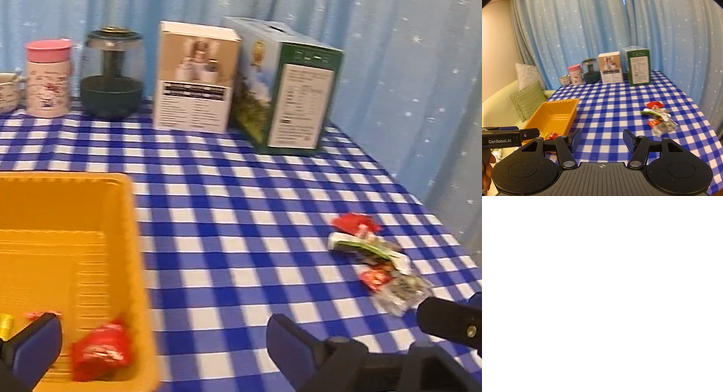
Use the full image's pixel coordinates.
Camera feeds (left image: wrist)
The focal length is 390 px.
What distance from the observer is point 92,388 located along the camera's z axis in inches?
8.46

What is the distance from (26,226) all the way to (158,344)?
0.21 metres

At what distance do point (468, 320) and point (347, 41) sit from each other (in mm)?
907

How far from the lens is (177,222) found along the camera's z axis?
47.9cm

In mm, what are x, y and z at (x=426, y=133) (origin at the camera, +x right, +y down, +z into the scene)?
(559, -190, 1074)

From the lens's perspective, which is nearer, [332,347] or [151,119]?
[332,347]

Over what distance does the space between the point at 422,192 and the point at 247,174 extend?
0.83m

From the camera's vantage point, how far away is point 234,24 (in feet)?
2.42

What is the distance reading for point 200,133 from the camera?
71.1 centimetres

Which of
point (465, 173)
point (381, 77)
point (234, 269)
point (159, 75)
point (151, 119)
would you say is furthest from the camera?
point (465, 173)

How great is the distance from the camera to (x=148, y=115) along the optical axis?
741 mm

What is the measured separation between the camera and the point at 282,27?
0.69m

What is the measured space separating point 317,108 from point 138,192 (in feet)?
1.13

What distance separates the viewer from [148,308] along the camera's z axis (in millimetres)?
283

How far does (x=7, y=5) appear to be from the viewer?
81.0 cm

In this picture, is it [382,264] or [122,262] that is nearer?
[122,262]

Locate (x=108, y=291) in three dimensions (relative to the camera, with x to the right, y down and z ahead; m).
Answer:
(-0.129, 0.094, 0.363)

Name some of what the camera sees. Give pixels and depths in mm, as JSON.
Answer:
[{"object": "ribbed orange plastic tray", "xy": [118, 228], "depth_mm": 381}]
